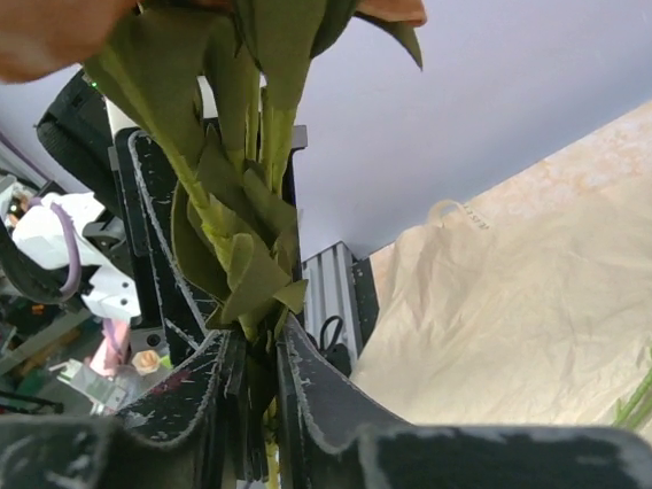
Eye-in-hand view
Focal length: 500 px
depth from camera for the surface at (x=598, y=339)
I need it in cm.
47 centimeters

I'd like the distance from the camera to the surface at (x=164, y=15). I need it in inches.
3 inches

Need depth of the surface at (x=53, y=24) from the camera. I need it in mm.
67 millimeters

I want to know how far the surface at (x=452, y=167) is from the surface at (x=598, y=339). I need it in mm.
345 millimeters

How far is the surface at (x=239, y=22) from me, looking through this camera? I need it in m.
0.09 meters

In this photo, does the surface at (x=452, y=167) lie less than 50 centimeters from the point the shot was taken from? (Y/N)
N

